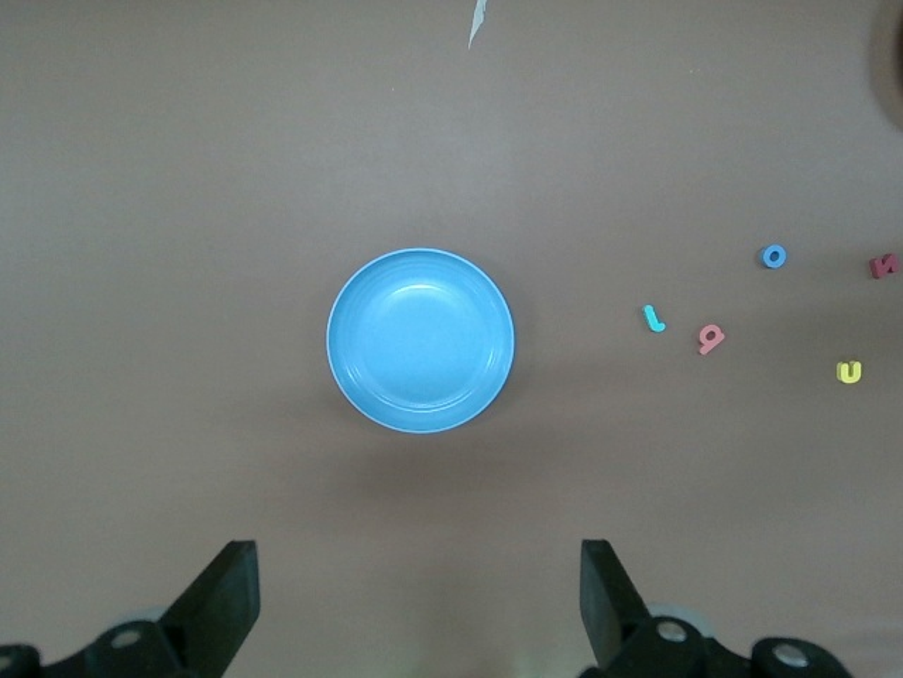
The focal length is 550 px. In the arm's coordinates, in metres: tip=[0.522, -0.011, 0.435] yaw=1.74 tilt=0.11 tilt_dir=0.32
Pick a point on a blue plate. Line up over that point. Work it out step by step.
Blue plate: at (421, 328)
Spot straight below the gripper: (439, 325)
Gap right in the picture ≈ -0.020 m
Gap up in the picture ≈ -0.003 m
Picture right, in the arm's axes = (cos(yaw), sin(yaw)) = (cos(1.74), sin(1.74)) = (-0.168, 0.986)
Picture up, in the arm's axes = (-sin(yaw), cos(yaw)) = (-0.986, -0.168)
Move = gap right * picture right + gap up * picture up = -0.020 * (-0.168, 0.986) + (-0.003) * (-0.986, -0.168) = (0.006, -0.019) m
New position = tip + move = (0.522, -0.011) + (0.006, -0.019) = (0.528, -0.030) m
Length of the move = sqrt(0.006^2 + (-0.019)^2) = 0.01992 m
Lined up to begin with (within 0.02 m)? 0.01992 < 0.02, so yes
